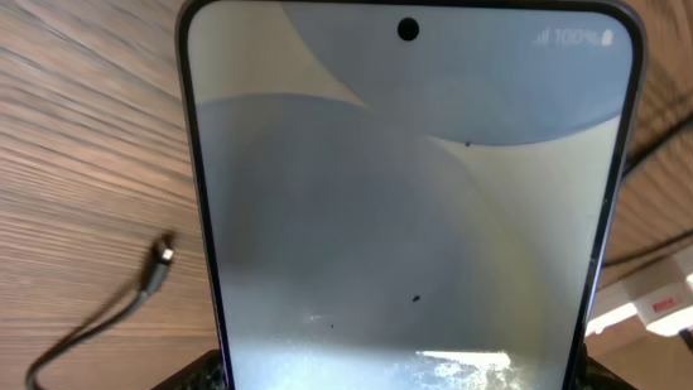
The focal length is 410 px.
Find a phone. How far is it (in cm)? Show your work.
Pixel: (410, 125)
Endpoints: (203, 227), (607, 227)
Size in the image = 607 − 203 = 404 px
True size ≈ 7.5 cm
Depth = focal length × true size ÷ size in the image = 410 × 7.5 ÷ 404 = 7.6 cm
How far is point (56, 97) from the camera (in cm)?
11.6
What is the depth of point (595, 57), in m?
0.064
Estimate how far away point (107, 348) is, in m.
0.248
